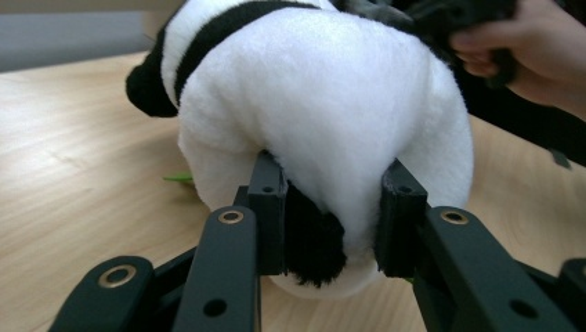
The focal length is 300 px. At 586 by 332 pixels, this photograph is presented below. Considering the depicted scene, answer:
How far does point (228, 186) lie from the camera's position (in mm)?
106

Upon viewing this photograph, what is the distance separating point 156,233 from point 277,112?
0.486 feet

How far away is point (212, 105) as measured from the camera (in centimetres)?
9.5

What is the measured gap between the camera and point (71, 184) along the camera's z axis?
0.679 ft

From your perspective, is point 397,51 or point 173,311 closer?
point 173,311

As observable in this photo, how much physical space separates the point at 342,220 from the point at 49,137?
257 millimetres

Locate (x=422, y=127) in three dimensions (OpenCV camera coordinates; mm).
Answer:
(43, -13, 101)

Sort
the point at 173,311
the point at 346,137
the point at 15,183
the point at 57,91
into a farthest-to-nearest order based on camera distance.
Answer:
the point at 57,91 → the point at 15,183 → the point at 346,137 → the point at 173,311

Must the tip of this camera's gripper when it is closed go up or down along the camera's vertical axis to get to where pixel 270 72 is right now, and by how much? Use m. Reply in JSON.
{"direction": "up", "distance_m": 0.034}

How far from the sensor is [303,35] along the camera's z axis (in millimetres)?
93

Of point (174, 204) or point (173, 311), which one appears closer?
point (173, 311)

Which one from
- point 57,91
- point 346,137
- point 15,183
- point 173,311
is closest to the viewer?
point 173,311

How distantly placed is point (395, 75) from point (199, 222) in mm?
165

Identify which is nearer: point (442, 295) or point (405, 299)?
point (442, 295)

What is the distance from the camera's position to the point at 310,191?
92 mm

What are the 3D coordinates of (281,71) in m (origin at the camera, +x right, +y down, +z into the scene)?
(-0.003, -0.027, 0.086)

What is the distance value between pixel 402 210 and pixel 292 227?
0.036 metres

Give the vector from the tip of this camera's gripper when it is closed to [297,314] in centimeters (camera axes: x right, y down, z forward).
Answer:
(-0.7, 8.0, 6.2)

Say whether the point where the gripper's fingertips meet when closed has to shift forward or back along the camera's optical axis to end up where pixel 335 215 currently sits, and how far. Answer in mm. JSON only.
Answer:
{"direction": "back", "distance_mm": 23}

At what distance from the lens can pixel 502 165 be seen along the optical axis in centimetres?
38.4

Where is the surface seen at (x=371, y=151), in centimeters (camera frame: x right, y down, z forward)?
(2.2, -0.4, 8.6)

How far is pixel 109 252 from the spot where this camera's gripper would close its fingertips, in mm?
141

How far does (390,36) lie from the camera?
0.101 meters

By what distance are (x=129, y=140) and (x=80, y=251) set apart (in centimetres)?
11.0

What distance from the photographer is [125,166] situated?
23.1 cm

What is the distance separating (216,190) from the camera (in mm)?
108

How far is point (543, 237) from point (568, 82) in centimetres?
14.8
